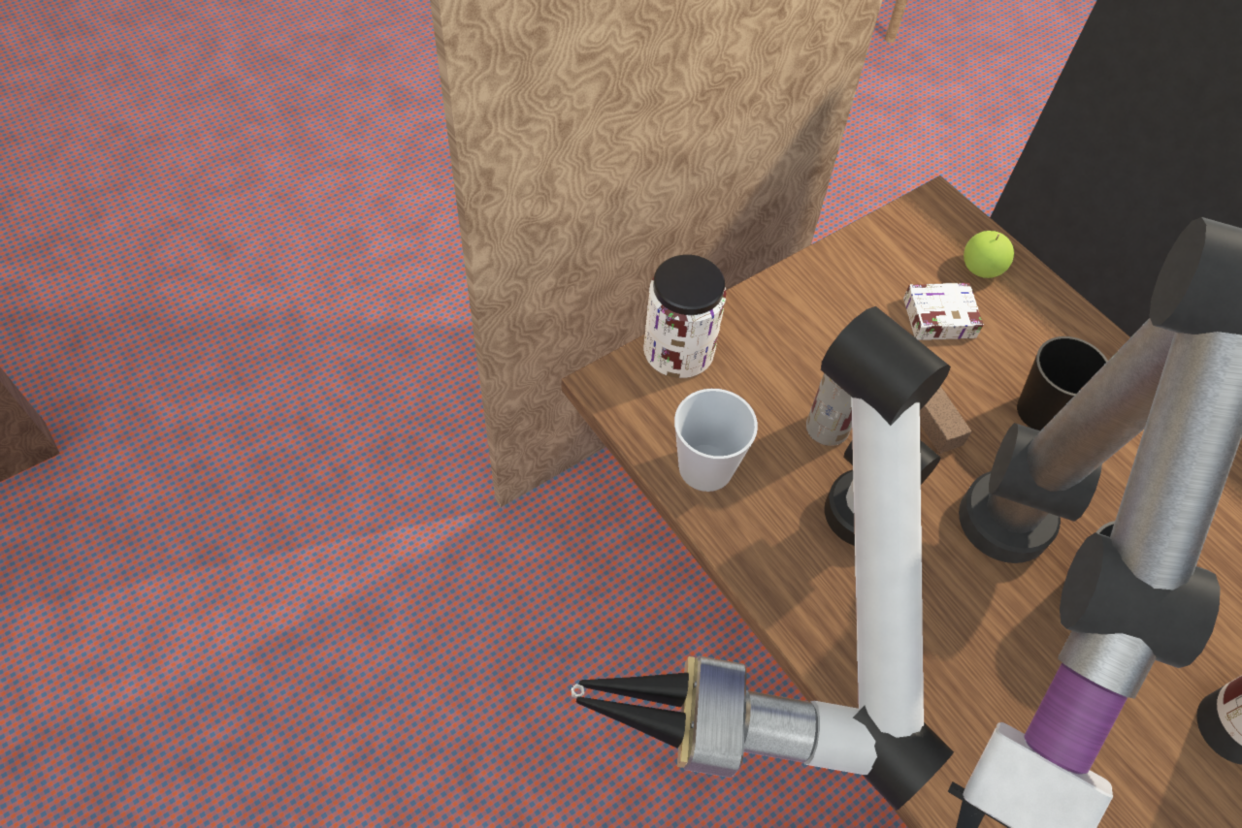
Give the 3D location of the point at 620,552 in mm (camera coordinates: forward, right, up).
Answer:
(1848, -1, -251)

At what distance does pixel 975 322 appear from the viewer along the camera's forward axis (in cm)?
129.9

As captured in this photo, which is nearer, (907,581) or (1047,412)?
(907,581)

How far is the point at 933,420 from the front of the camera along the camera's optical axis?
3.975 ft

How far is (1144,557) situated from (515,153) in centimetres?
80.5

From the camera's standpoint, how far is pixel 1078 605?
79.6cm

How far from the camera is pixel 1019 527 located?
1.121m

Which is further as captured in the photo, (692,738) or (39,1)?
(39,1)

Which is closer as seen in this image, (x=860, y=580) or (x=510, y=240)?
(x=860, y=580)

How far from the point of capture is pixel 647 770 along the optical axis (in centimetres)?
164.1

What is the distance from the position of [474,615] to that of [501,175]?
0.845 metres

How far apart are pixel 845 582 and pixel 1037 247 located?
0.860 metres

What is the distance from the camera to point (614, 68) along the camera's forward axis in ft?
3.969

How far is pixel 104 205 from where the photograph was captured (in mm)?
2252

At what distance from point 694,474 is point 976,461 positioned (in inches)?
13.83

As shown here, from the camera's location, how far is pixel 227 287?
2141mm

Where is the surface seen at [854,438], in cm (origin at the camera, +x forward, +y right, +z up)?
(80.1, 18.4, -1.9)

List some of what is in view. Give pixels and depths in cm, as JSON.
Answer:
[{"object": "jar", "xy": [684, 315], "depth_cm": 116.5}, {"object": "cup", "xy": [1063, 370], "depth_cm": 124.0}]
